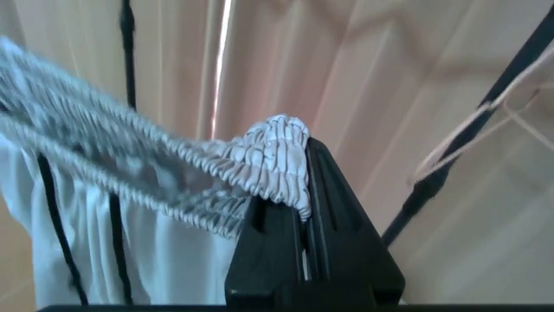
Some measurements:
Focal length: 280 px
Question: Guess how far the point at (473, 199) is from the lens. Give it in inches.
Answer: ~25.2 inches

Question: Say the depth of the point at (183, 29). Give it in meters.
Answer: ~0.684 meters

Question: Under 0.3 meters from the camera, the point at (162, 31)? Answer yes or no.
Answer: no

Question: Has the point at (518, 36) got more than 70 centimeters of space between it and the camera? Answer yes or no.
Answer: no

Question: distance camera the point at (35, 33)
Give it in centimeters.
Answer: ~96.1 centimeters

